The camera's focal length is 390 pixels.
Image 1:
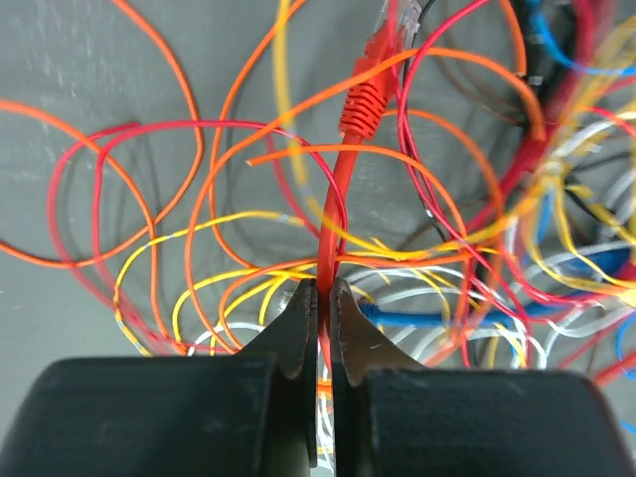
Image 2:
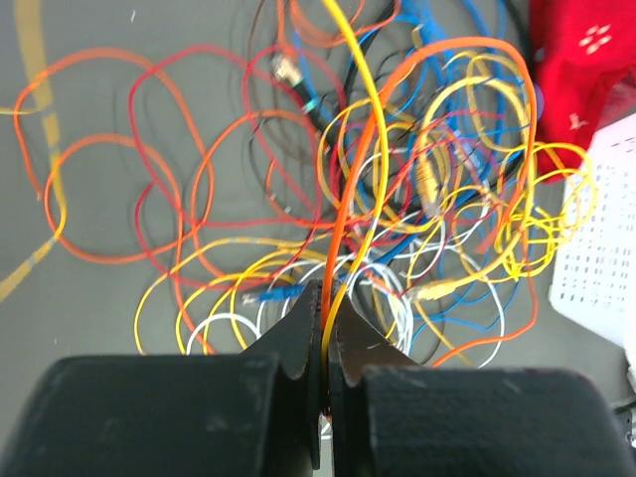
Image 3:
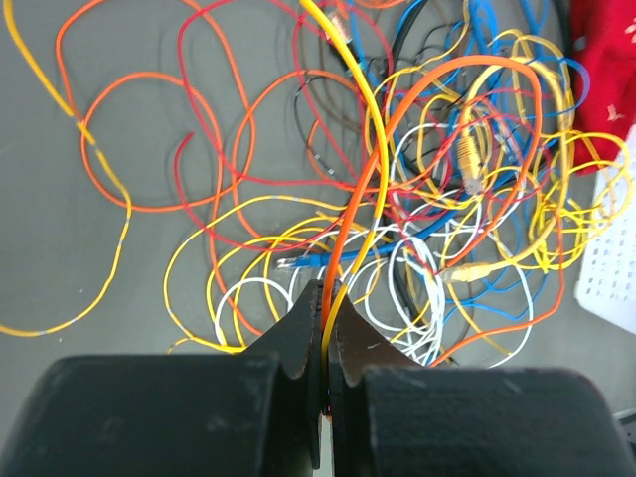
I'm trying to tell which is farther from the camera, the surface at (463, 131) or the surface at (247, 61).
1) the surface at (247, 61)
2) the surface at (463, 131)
2
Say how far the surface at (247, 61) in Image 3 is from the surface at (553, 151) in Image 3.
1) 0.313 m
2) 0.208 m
1
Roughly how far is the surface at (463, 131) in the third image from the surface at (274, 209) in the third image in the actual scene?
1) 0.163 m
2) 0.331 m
1
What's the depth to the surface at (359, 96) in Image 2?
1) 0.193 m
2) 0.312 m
2
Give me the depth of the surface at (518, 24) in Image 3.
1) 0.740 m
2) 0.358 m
2
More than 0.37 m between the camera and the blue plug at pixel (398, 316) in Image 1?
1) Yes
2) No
2
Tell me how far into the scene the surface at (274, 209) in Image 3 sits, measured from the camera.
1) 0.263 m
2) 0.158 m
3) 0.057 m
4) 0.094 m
1
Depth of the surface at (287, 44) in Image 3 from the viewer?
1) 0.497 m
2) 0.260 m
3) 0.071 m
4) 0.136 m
2
